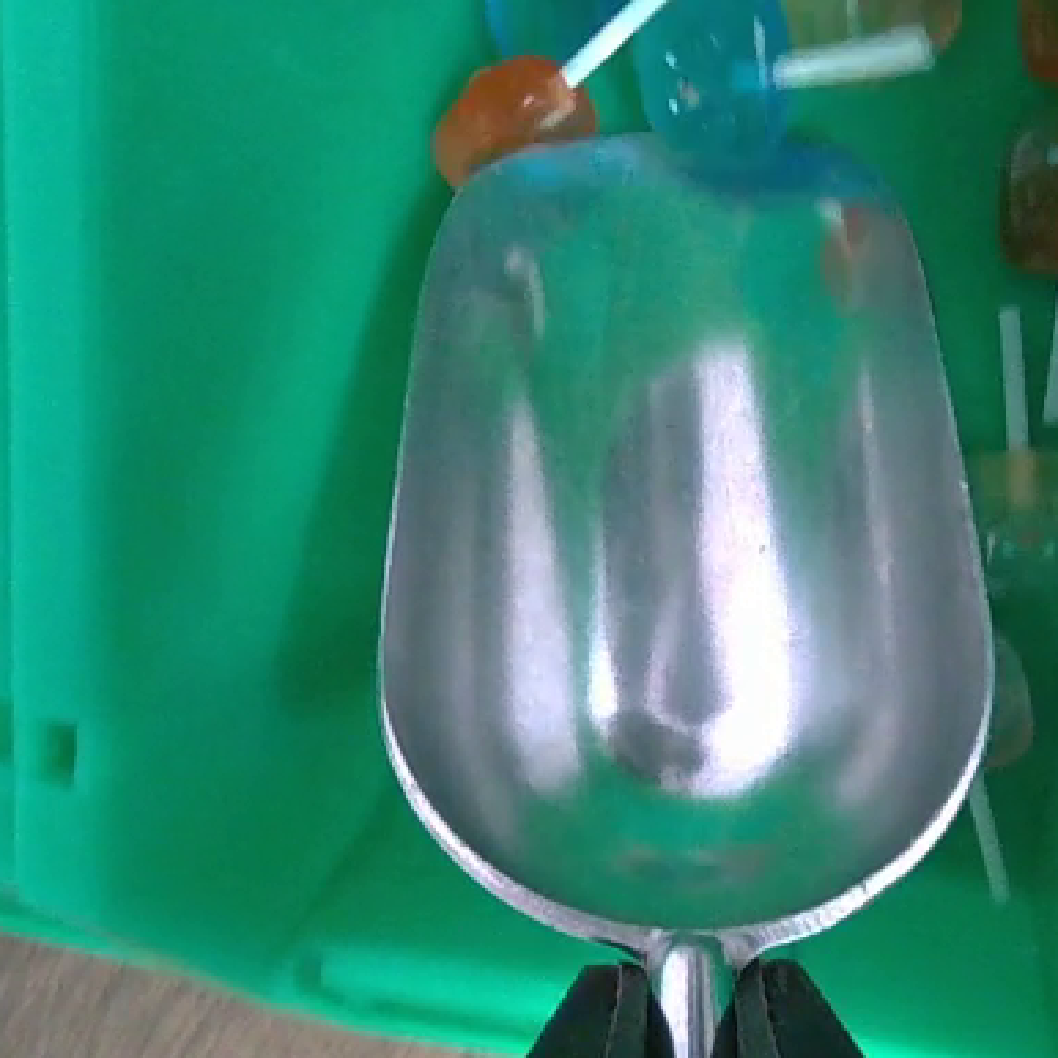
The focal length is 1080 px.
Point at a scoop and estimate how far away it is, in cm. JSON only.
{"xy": [686, 640], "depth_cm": 9.8}
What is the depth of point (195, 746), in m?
0.111
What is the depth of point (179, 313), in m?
0.098
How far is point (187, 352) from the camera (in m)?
0.099
